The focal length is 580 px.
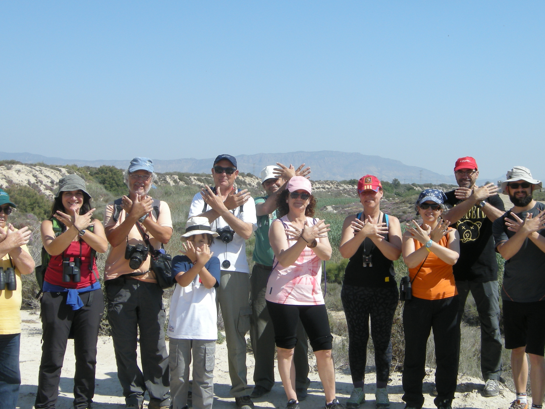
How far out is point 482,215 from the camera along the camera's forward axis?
5363 millimetres

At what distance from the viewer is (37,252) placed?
41.8ft

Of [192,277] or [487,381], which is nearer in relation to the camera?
[192,277]

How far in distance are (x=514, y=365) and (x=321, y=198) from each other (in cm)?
5584

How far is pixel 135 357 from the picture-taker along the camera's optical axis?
496 centimetres

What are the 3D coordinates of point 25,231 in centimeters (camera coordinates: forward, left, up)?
(411, 175, -19)

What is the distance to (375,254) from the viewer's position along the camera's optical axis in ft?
16.6

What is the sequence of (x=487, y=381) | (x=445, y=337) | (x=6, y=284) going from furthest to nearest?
(x=487, y=381) > (x=445, y=337) > (x=6, y=284)

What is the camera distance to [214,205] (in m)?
4.86

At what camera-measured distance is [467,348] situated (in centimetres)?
779

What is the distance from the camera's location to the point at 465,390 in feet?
19.5

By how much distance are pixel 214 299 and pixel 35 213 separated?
20048 mm

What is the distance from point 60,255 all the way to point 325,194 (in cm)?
6541

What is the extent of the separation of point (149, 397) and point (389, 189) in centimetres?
6257

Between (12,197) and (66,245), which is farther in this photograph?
(12,197)

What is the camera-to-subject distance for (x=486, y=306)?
5537mm

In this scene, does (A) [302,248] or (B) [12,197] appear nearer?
(A) [302,248]

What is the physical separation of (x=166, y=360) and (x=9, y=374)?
4.30 feet

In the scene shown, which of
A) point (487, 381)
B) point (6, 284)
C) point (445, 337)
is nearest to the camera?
point (6, 284)

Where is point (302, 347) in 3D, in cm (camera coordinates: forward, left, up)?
(563, -29, -140)

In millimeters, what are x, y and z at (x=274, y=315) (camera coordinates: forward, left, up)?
(4869, -19, -932)

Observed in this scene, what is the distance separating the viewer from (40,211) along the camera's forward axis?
23.5m

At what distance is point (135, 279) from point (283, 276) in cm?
122
